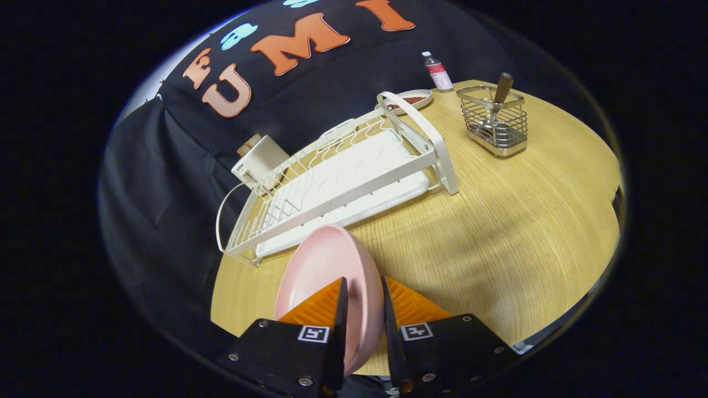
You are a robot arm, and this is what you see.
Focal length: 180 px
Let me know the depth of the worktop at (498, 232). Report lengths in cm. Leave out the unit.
15.1
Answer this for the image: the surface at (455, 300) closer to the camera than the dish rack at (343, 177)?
Yes.
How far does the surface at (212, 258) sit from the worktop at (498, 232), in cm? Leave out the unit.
99.1
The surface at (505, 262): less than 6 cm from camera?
No.
